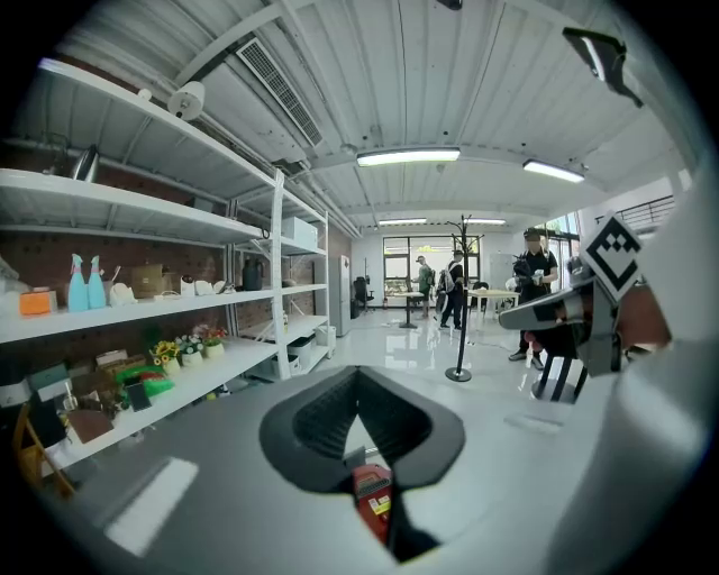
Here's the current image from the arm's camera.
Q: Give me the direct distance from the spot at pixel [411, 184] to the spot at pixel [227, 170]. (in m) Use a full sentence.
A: A straight line from the spot at pixel [411, 184] to the spot at pixel [227, 170] would be 3.02 metres long.
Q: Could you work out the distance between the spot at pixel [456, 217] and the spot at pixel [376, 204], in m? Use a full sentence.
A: A straight line from the spot at pixel [456, 217] to the spot at pixel [376, 204] would be 2.31 metres long.
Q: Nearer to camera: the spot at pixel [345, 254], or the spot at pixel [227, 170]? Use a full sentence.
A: Of the spot at pixel [345, 254] and the spot at pixel [227, 170], the shallower in depth is the spot at pixel [227, 170].
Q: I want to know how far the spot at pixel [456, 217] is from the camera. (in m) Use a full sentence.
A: In camera coordinates, the spot at pixel [456, 217] has a depth of 4.09 metres.
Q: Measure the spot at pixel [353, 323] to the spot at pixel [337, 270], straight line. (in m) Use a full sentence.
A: The segment joining the spot at pixel [353, 323] and the spot at pixel [337, 270] has a length of 1.59 metres.
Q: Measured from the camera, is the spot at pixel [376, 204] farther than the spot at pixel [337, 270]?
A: yes
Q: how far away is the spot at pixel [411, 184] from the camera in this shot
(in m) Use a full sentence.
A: From the lens, the spot at pixel [411, 184] is about 2.83 metres away.
